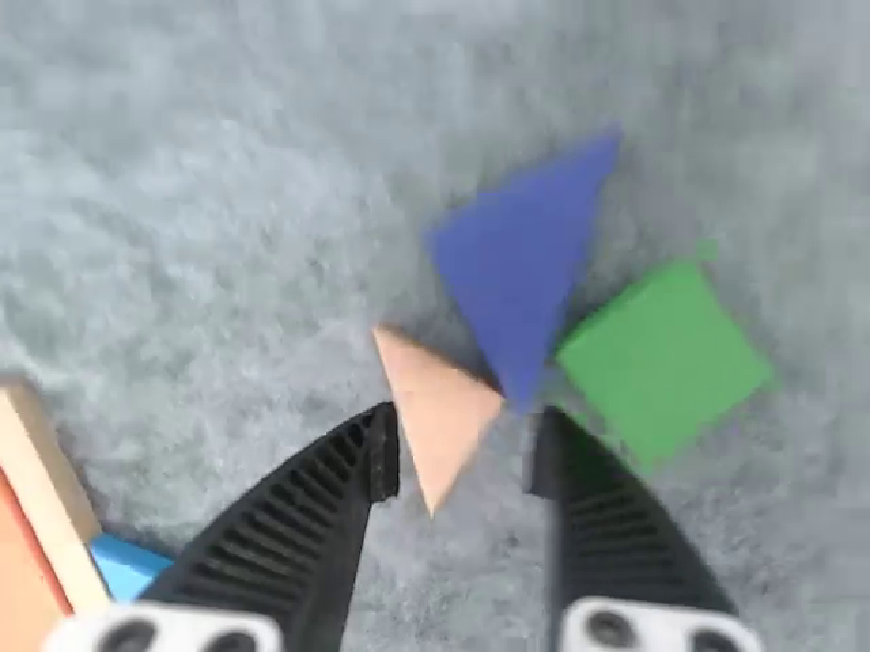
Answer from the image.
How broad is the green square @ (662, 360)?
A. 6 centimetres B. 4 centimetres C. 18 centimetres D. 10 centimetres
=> B. 4 centimetres
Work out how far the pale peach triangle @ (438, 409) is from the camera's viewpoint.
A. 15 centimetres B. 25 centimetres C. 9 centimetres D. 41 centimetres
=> A. 15 centimetres
